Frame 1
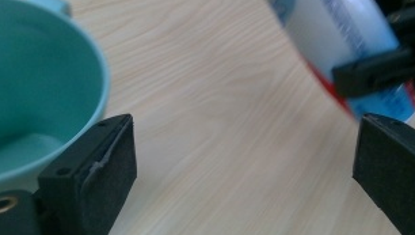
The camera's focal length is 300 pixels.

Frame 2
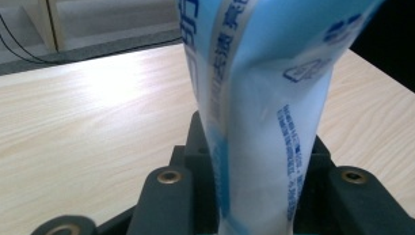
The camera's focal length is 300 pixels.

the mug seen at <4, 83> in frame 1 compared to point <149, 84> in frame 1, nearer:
mug seen at <4, 83> in frame 1
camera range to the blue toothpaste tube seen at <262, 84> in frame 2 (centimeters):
5.5
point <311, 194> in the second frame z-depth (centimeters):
8.3
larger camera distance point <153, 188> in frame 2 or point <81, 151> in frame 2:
point <81, 151> in frame 2
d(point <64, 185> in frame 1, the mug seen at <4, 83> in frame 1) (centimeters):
12.6
